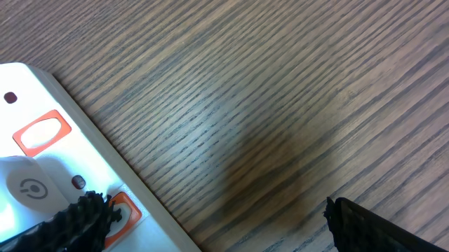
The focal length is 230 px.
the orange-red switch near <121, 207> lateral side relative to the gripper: left
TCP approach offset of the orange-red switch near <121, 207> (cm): 0.8
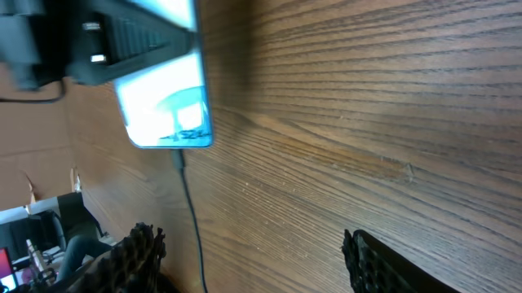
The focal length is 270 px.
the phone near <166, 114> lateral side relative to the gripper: left
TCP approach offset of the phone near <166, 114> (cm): 13.3
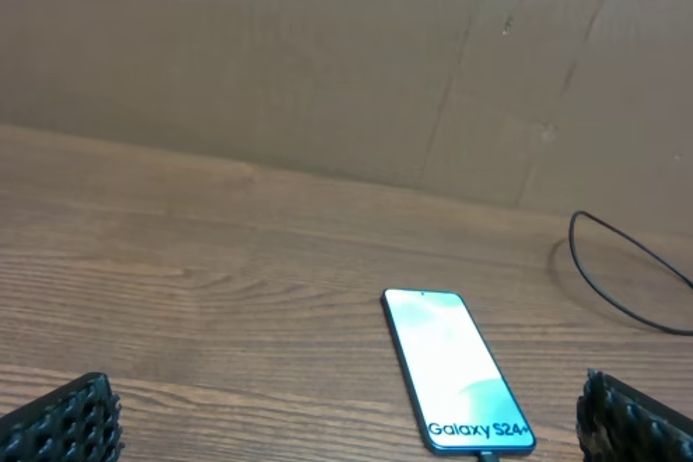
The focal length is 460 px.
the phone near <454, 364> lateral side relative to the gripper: right
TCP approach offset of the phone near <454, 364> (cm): 19.4
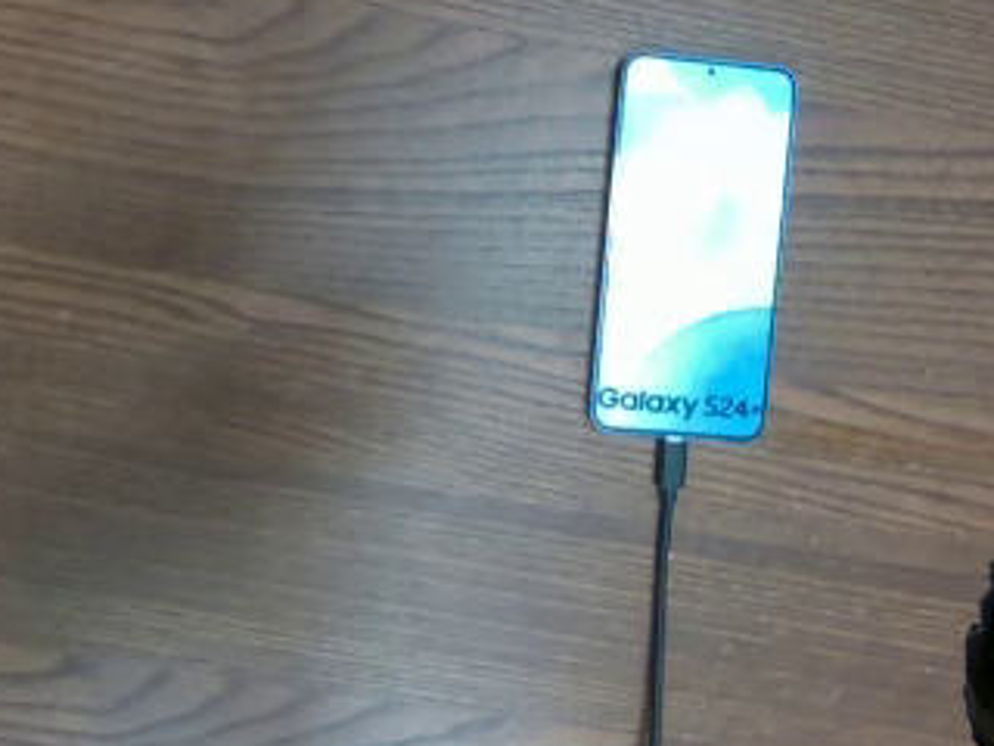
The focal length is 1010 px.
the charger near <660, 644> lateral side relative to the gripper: right
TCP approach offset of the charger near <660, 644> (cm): 24.7
